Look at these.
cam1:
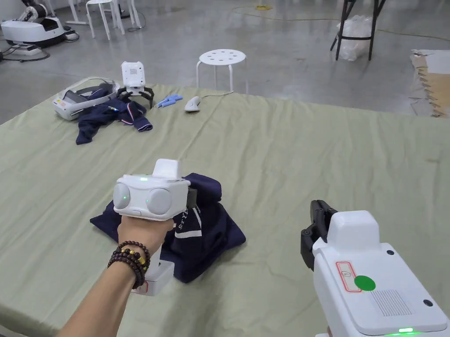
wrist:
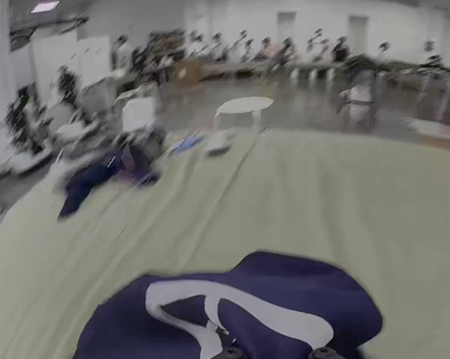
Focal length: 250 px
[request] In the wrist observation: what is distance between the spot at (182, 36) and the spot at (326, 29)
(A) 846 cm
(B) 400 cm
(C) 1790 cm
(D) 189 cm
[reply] (B)
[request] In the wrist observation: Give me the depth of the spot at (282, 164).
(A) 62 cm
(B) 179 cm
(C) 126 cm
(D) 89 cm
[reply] (A)
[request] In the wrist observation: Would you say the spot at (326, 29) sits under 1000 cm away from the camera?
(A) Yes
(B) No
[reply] (A)
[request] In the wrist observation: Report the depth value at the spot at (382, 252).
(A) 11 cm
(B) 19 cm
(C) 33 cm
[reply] (C)
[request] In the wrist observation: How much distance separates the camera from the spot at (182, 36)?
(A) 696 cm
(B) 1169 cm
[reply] (A)
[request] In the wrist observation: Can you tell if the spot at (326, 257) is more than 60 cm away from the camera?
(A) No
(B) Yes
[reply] (A)
